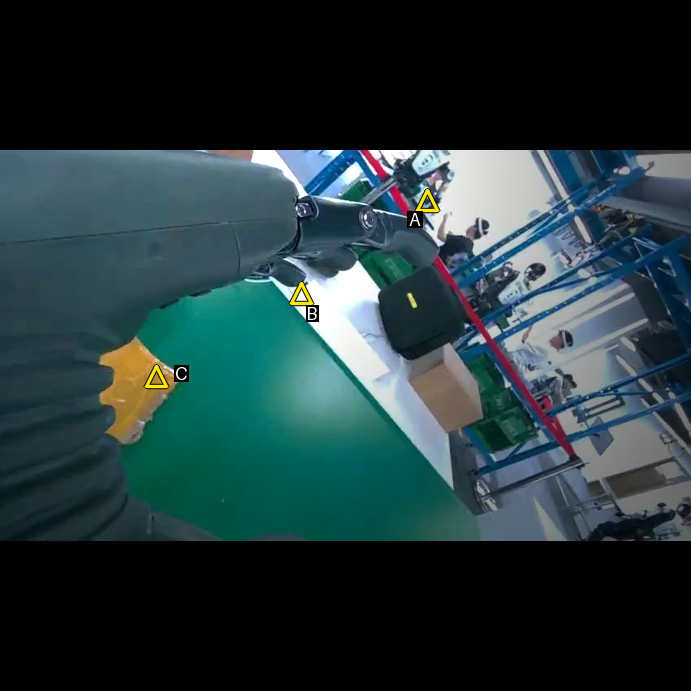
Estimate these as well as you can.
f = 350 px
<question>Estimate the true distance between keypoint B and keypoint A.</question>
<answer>360.5 cm</answer>
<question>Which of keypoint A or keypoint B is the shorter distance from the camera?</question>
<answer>keypoint B</answer>
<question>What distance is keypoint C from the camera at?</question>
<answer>36.7 cm</answer>
